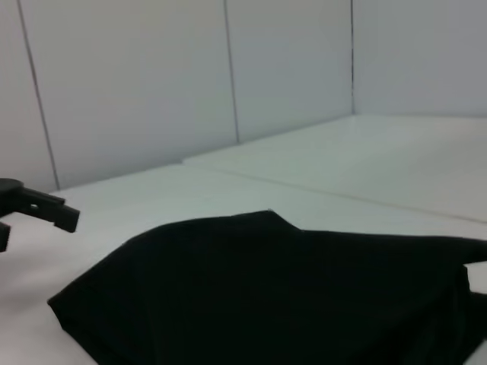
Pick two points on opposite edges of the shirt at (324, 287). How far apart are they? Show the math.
True size ≈ 32.2 cm
Edges: (65, 287), (469, 287)
Size in pixels = 469 - 65 = 404 px
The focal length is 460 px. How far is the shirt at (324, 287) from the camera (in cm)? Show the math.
Distance from the camera = focal length * true size / size in pixels = 460 * 32.2 / 404 = 36.7 cm
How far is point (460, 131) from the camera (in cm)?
94.2
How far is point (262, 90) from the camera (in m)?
1.062
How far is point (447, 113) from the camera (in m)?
1.094
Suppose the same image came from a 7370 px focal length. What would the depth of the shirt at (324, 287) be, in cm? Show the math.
Distance from the camera = focal length * true size / size in pixels = 7370 * 32.2 / 404 = 587.4 cm
